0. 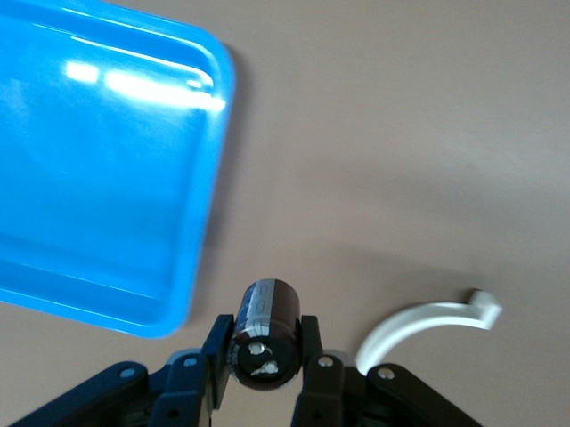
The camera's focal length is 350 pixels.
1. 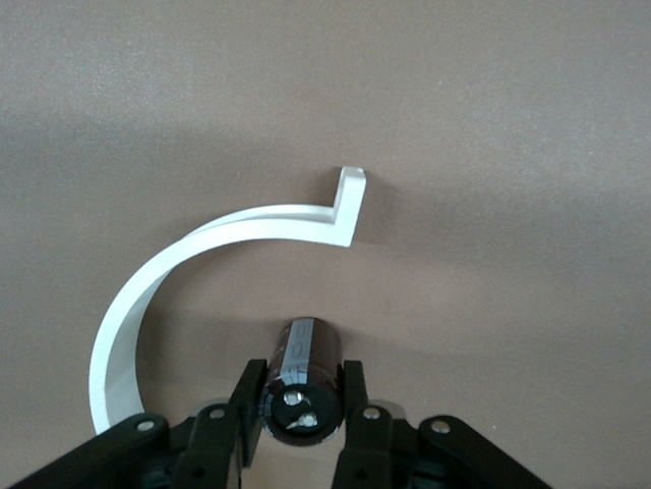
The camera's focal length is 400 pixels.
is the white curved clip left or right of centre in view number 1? left
